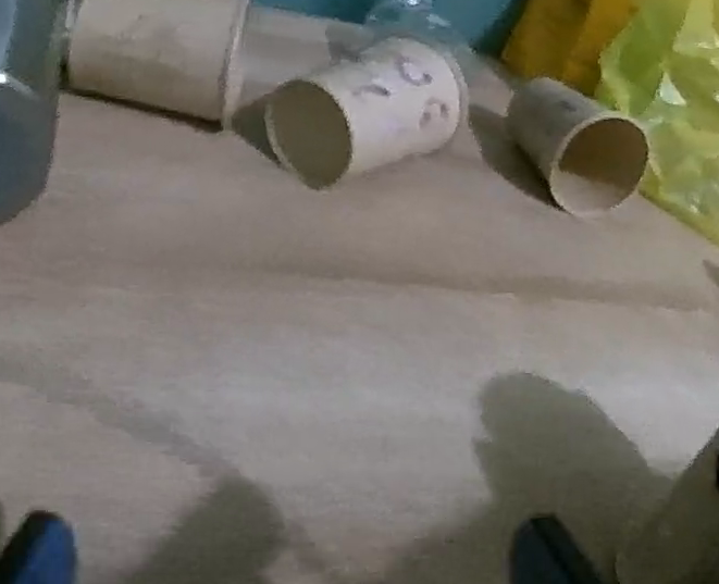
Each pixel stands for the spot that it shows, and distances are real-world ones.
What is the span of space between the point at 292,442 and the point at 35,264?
111mm

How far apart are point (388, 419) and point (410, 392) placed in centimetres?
1.7

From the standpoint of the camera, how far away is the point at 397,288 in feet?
0.914

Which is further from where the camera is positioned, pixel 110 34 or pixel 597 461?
pixel 110 34

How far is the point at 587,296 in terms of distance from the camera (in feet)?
1.096

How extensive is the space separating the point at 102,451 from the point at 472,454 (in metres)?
0.122

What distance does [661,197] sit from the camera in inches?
18.49

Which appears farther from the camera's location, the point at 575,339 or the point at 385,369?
the point at 575,339

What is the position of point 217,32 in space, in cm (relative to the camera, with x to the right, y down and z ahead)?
(-6.3, -12.2, 28.9)

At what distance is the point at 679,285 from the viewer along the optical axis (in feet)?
1.277

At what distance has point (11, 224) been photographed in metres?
0.228

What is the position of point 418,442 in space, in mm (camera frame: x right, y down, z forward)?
(20, 49, 218)

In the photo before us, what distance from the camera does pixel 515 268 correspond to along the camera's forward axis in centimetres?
32.8

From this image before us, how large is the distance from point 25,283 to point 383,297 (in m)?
0.138

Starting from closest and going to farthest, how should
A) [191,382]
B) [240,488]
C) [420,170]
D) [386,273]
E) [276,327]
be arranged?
[240,488] → [191,382] → [276,327] → [386,273] → [420,170]

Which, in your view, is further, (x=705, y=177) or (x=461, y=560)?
(x=705, y=177)

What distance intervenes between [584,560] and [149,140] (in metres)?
0.272

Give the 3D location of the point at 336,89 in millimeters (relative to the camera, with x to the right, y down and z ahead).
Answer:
(-9, -89, 286)

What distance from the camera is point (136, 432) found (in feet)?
0.596

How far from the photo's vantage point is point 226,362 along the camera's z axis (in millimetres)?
215

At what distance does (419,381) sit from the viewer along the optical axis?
241 millimetres

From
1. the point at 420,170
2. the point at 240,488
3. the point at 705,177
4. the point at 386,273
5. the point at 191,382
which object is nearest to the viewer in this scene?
the point at 240,488

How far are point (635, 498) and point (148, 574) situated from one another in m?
0.182
